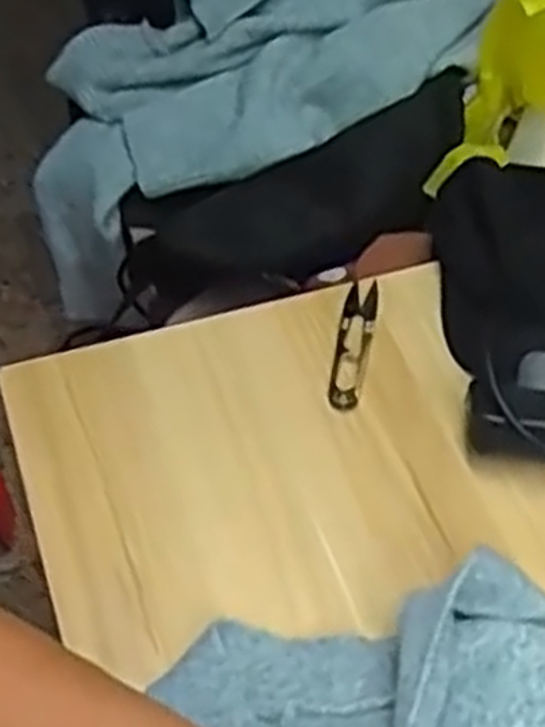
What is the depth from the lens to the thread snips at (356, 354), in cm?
63.4
